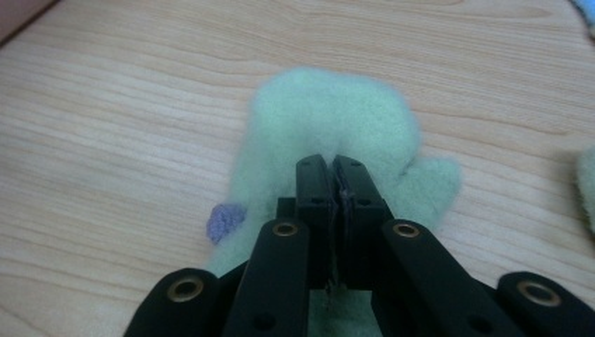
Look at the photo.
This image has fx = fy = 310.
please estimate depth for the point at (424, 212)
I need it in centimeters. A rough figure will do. About 10 centimeters
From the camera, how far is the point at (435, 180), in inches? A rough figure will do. About 4 inches
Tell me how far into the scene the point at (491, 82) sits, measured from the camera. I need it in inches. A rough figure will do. About 6 inches
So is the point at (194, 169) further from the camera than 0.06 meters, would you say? Yes
